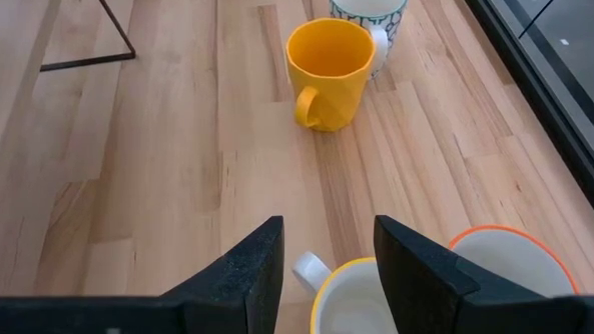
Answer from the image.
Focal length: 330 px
how far away is the surface at (582, 70) from the camera in this shot
Use cm. No need to be exact. Number only.
158

If I drew a straight line from the surface at (516, 4) to the surface at (506, 152), how long would it be in cm? No need to be exact. Number only.
201

Checking: how far is the surface at (186, 205) from my camera right now in cm? No need to be exact. Number only.
36

Answer this for the image: the surface at (516, 4) closer to the camera than the surface at (506, 152)? (Y/N)
N

What distance is the surface at (252, 173) from the camera at in cm? No need to be exact. Number only.
37

how far between the surface at (186, 205) and the surface at (298, 195)
Use cm. No need to be exact. Number only.
12

How far is the surface at (275, 153) to the surface at (252, 173) in cm? No need to be exact. Number only.
4

The surface at (275, 153) — depth in cm? No need to be exact. Number only.
38

